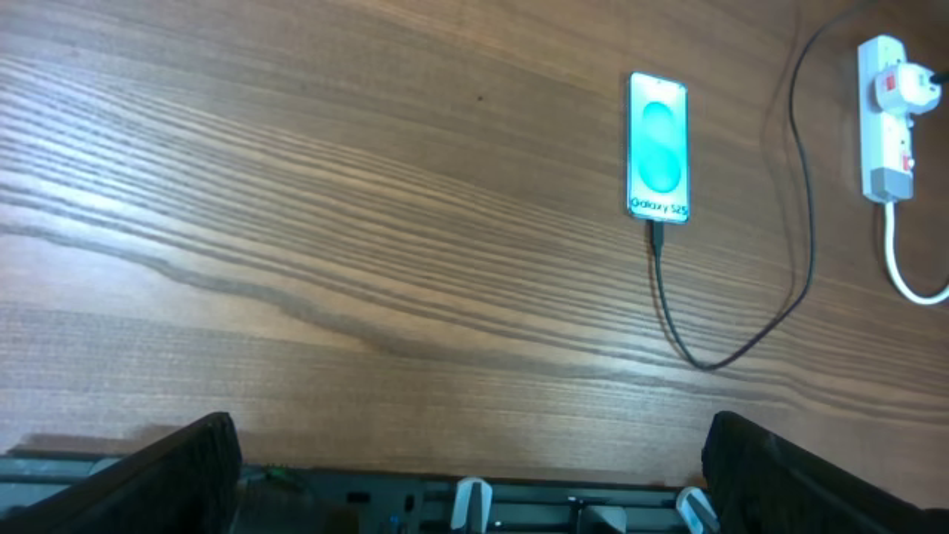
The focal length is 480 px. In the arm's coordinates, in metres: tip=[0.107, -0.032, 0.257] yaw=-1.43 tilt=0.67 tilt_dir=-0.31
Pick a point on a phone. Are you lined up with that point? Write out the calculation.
Phone: at (657, 156)
Going straight down, the gripper lands at: (352, 363)
Offset right in the image ≈ 0.278 m
Offset up in the image ≈ 0.194 m
Image right, in the arm's axes = (cos(yaw), sin(yaw)) = (cos(-1.43), sin(-1.43)) = (0.140, -0.990)
Image up, in the arm's axes = (-sin(yaw), cos(yaw)) = (0.990, 0.140)
Move = offset right × image right + offset up × image up = 0.278 × (0.140, -0.990) + 0.194 × (0.990, 0.140) = (0.231, -0.248) m
Target = tip + move = (0.107, -0.032) + (0.231, -0.248) = (0.338, -0.280) m
Distance to move = √(0.231² + (-0.248)²) = 0.339 m
Lined up (within 0.02 m)? 0.339 ≥ 0.02, so no
